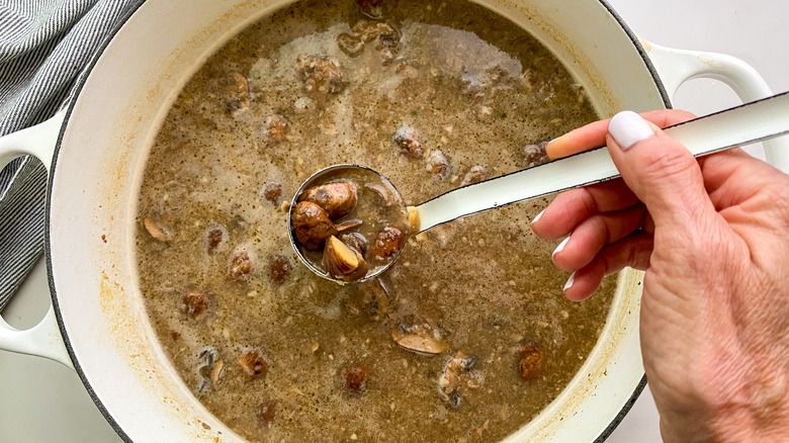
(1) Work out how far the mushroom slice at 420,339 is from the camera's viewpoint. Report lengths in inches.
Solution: Somewhere near 15.8 inches.
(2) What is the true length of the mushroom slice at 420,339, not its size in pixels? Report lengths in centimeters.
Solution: It's about 2.9 centimeters long.
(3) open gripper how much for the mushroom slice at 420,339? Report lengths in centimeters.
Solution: About 1.5 centimeters.
